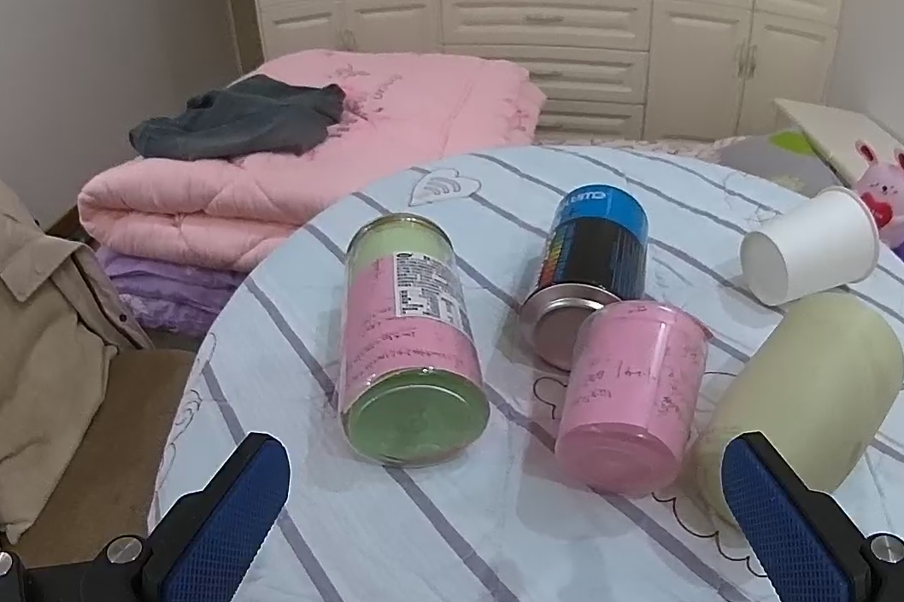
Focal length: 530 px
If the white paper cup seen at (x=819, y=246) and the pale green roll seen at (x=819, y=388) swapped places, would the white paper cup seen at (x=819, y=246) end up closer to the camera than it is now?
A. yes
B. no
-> A.
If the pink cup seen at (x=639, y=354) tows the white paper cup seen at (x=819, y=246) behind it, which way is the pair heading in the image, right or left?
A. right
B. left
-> B.
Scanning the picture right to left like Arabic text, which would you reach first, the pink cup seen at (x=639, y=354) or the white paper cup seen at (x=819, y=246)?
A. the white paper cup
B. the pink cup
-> A.
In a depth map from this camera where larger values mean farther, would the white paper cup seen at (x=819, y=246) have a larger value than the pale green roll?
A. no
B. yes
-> B.
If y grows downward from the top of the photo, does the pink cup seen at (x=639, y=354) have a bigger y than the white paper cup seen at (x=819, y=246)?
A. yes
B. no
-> A.
